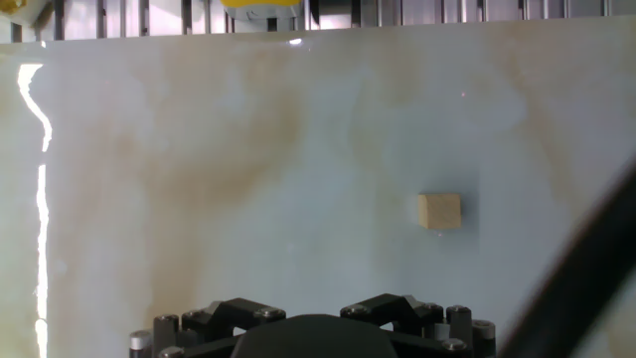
Please say whether the small block at (440,205) is narrow enough for gripper fingers that open to 0.02 meters. (Y/N)
N

Pretend the robot grabs the small block at (440,205) and brings it to the white marble slab at (241,157). Does the gripper carry it left or right in the frame?
left

